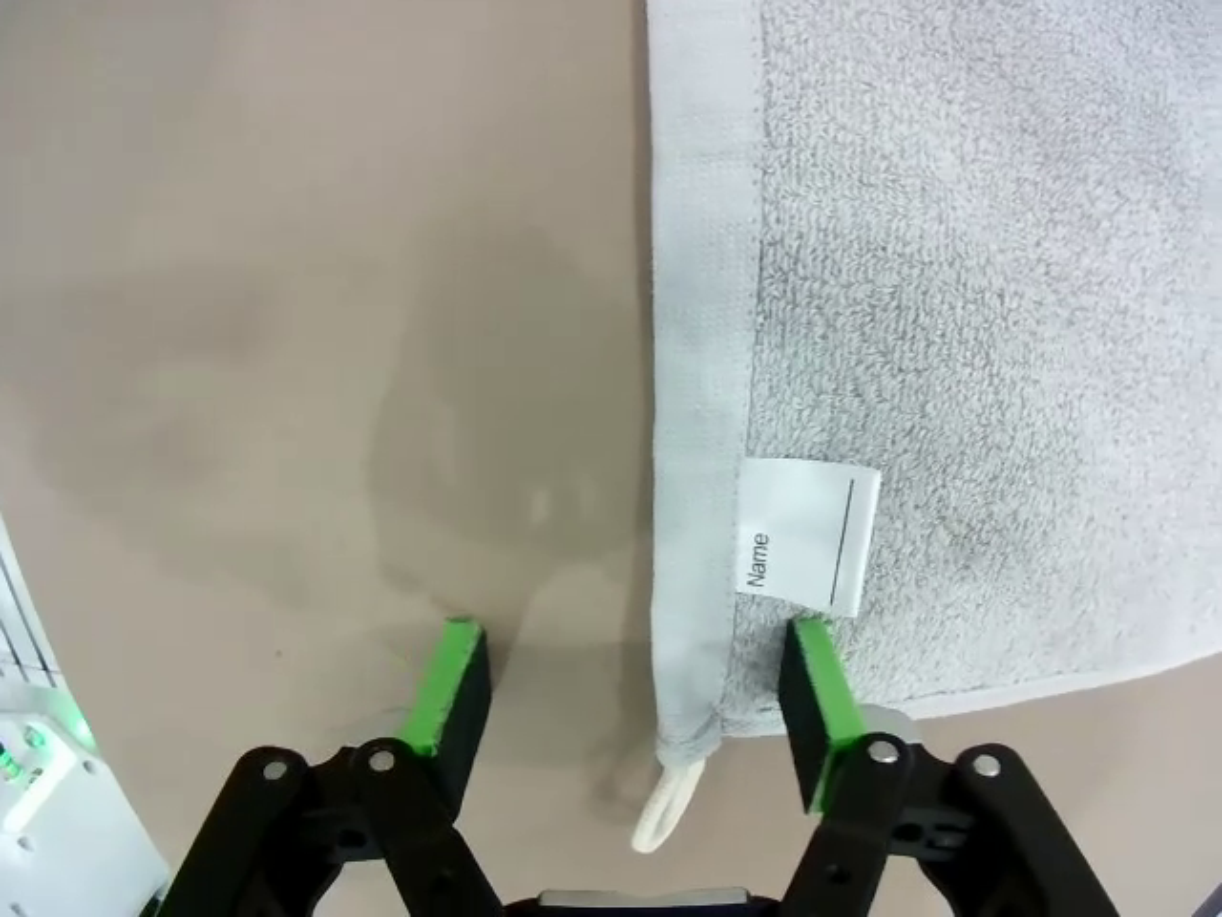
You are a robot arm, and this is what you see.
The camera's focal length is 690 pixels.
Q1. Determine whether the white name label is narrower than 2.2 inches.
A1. yes

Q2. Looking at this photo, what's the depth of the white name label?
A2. approximately 5.3 inches

